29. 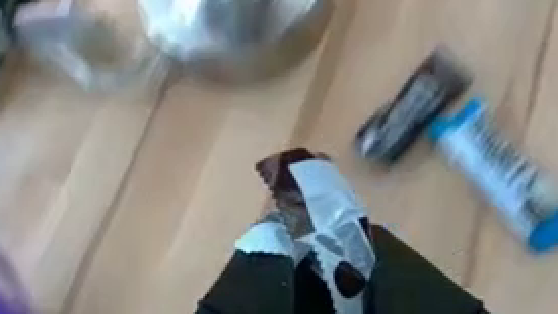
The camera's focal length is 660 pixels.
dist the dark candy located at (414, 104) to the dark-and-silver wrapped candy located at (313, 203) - 29.0 centimetres
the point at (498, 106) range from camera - 38.5 centimetres
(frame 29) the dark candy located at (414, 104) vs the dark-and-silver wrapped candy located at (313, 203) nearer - the dark-and-silver wrapped candy
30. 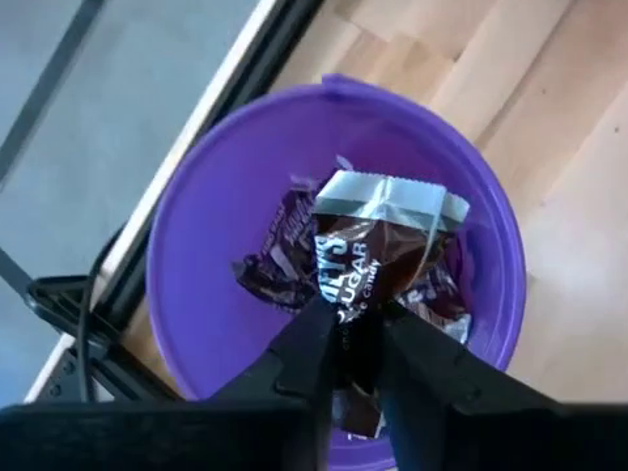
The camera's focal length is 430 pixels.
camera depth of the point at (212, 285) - 20.8 centimetres
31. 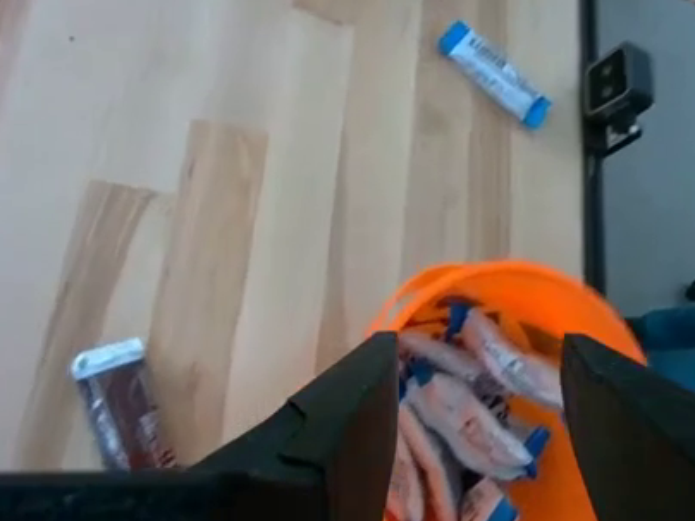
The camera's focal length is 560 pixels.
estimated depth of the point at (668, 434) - 6.2 centimetres
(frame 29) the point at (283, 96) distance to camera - 41.5 centimetres
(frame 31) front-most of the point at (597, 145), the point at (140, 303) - the point at (140, 303)
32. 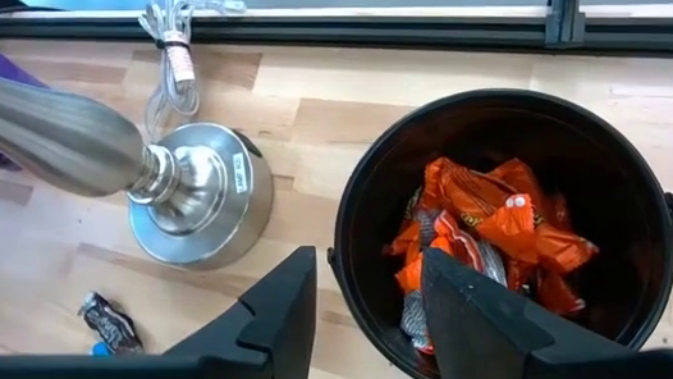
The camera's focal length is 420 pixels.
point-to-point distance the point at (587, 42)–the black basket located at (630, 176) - 15.7 centimetres
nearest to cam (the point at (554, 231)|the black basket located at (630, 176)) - the black basket located at (630, 176)
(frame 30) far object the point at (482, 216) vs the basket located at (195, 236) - the basket located at (195, 236)
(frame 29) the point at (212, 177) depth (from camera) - 40.0 centimetres
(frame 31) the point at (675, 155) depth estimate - 160.3 centimetres
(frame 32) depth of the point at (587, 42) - 29.8 centimetres
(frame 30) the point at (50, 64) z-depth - 139.1 centimetres
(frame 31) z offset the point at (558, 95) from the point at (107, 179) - 10.3 centimetres
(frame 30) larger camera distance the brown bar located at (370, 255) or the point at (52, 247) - the point at (52, 247)
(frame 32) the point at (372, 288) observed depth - 22.9 centimetres
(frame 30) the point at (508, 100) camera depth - 25.3 centimetres
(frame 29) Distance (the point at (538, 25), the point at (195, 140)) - 22.3 centimetres
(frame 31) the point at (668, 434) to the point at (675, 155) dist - 186.1 centimetres
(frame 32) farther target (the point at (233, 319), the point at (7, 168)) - the point at (7, 168)
